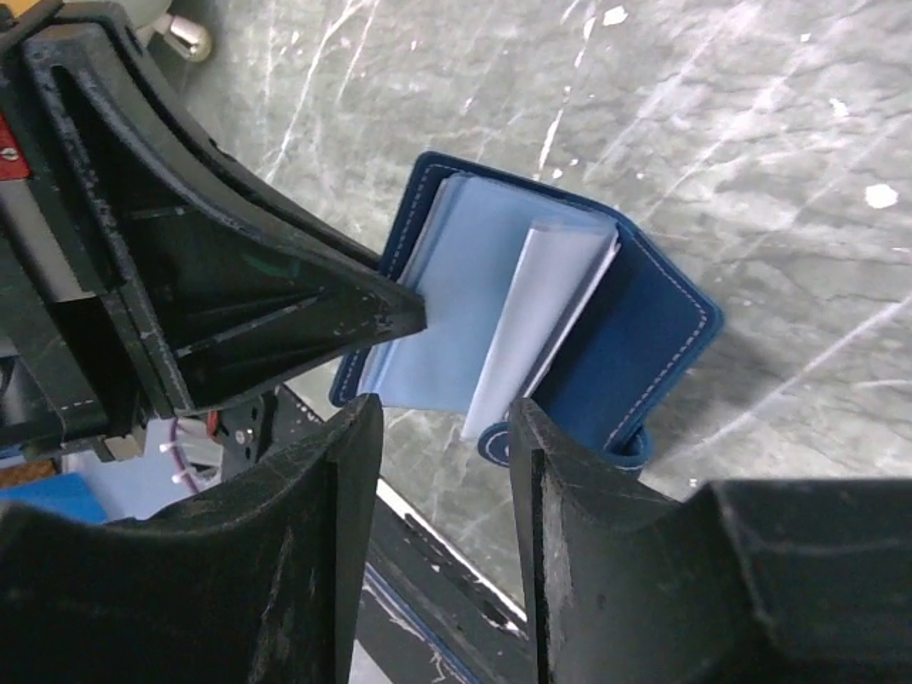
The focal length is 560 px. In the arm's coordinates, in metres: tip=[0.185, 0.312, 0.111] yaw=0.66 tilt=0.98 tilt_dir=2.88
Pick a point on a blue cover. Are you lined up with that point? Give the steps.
Blue cover: at (647, 321)
Where the gripper would land if lowered straight down: (588, 362)
Offset right in the image ~ 0.021 m
Offset up in the image ~ 0.018 m
Image right, in the arm's axes = (cos(yaw), sin(yaw)) = (cos(0.66), sin(0.66)) = (0.790, 0.613)
Image up, in the arm's axes = (-sin(yaw), cos(yaw)) = (-0.613, 0.790)
Move = offset right * image right + offset up * image up = 0.021 * (0.790, 0.613) + 0.018 * (-0.613, 0.790) = (0.006, 0.027) m
New position = tip + move = (0.185, 0.312) + (0.006, 0.027) = (0.191, 0.339) m
Length of the move = sqrt(0.006**2 + 0.027**2) = 0.028 m
Lined up (within 0.02 m)? 0.028 >= 0.02, so no
